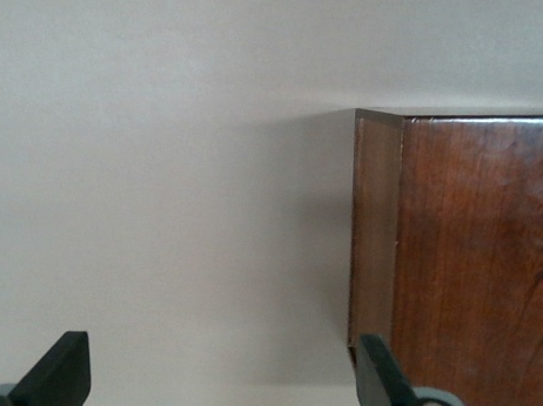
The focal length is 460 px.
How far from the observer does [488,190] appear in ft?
1.340

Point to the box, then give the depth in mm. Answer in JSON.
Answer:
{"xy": [507, 251], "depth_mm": 421}

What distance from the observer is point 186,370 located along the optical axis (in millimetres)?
689

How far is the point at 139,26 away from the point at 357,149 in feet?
1.068

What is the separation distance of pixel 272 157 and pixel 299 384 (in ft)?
1.135

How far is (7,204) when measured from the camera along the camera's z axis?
2.058ft

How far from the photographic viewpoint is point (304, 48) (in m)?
0.583

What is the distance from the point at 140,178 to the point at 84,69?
0.533ft

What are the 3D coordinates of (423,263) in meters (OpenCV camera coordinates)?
(0.138, 0.055, 0.423)

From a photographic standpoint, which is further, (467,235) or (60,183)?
(60,183)

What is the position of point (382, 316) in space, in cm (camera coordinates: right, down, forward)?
(11.2, 11.4, 46.9)

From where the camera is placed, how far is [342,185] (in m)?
0.626

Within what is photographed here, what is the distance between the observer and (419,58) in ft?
1.928

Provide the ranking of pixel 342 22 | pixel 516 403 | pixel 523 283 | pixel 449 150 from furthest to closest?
1. pixel 342 22
2. pixel 516 403
3. pixel 523 283
4. pixel 449 150

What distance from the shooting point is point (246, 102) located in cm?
59.9

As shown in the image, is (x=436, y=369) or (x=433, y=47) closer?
(x=436, y=369)

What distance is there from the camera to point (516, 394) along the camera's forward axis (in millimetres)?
455

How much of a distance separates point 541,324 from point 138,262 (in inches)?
19.36
